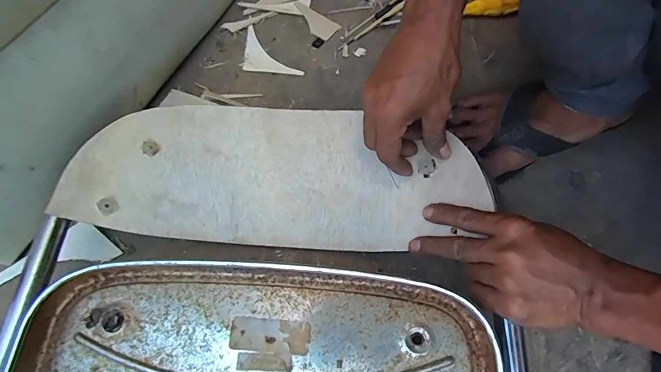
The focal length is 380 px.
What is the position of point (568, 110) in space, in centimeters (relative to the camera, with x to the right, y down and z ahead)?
(25.9, -8.2, 41.5)

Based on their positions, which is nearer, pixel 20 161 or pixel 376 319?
pixel 376 319

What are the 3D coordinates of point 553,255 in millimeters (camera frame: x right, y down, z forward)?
(171, 53, 292)

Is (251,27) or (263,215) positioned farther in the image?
(251,27)

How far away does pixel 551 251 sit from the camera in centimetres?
29.3

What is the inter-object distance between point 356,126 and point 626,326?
0.977 feet

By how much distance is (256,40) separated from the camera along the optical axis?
0.563 metres

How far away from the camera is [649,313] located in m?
0.262

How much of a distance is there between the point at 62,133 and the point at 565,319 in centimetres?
49.5

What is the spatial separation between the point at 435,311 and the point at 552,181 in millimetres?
247

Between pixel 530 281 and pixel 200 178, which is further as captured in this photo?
pixel 200 178

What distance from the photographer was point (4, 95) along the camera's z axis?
0.334m

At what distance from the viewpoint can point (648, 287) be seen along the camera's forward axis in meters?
0.267

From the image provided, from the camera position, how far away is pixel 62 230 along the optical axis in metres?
0.350

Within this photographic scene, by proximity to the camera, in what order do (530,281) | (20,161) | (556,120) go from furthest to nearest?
(556,120) > (20,161) > (530,281)

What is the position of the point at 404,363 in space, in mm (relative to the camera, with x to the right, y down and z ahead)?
(60, 144, 309)

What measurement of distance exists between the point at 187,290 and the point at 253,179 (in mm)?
142

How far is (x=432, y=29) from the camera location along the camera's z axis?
1.016ft

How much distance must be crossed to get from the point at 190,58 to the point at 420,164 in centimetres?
37.0

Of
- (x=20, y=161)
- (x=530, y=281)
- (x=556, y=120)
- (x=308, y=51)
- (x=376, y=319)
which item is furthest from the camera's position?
(x=308, y=51)

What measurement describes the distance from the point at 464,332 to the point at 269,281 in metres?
0.171

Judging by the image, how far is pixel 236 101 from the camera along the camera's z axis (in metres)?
0.510

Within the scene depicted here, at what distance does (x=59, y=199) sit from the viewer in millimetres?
350
